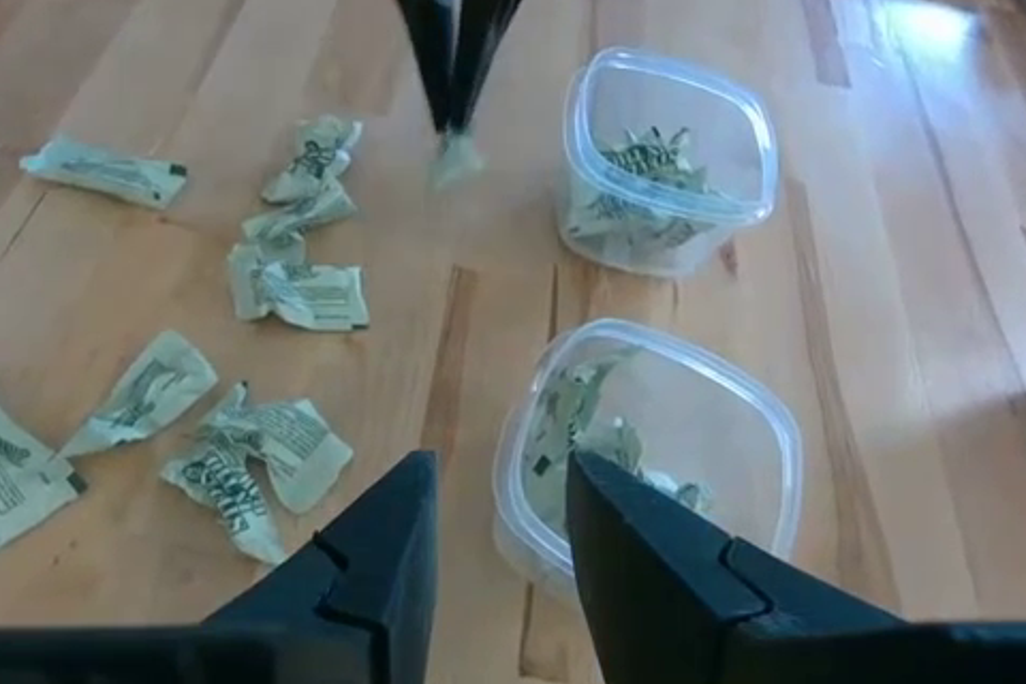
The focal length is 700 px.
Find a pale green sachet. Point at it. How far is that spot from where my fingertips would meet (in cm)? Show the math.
Where the fingertips would meet: at (520, 490), depth ≈ 10.9 cm
Pale green sachet: at (144, 180), depth ≈ 27.6 cm
Ahead = object depth - fingertip depth = 27.6 - 10.9 = 16.7 cm
Right of the fingertips ≈ -13.3 cm
Down from the fingertips ≈ -9.4 cm
Straight-line distance = √(ahead² + right² + down²) = √(16.7² + (-13.3)² + (-9.4)²) = 23.3 cm
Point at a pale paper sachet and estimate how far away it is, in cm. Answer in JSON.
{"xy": [16, 482], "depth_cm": 21.6}
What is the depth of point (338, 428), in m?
0.250
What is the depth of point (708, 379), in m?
0.226
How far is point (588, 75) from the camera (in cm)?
29.1
